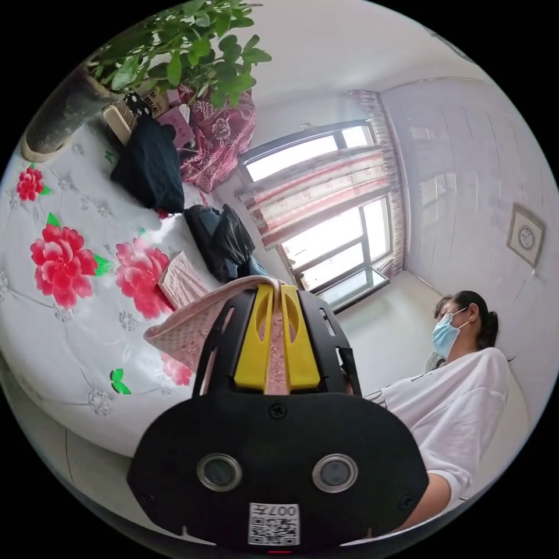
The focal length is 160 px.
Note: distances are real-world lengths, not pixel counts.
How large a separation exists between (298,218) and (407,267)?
7.484 feet

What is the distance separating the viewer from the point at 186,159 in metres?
0.52

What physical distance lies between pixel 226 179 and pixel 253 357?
1683 millimetres

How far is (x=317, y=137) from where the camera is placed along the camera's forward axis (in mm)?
1374

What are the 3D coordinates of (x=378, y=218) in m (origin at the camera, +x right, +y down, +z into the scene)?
(1.439, -0.995, 2.102)

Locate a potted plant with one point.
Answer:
(174,52)

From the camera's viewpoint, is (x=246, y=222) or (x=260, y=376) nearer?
(x=260, y=376)

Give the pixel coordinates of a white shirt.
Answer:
[460, 402]

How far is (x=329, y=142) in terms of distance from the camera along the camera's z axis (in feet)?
4.72

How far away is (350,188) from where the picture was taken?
64.53 inches

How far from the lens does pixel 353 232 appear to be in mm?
2180

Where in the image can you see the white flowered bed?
(52, 326)

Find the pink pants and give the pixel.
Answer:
[185, 326]

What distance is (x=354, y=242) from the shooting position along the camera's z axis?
89.11 inches

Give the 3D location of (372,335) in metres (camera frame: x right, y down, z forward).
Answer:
(1.299, 0.728, 2.076)

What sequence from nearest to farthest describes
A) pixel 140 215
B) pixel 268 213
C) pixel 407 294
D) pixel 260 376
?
pixel 260 376 → pixel 140 215 → pixel 268 213 → pixel 407 294

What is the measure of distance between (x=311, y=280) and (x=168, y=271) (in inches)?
94.09

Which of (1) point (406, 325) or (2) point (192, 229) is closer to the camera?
(2) point (192, 229)

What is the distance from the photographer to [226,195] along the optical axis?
143.0 cm

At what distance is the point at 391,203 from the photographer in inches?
71.78

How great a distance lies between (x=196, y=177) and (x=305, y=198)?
1153mm
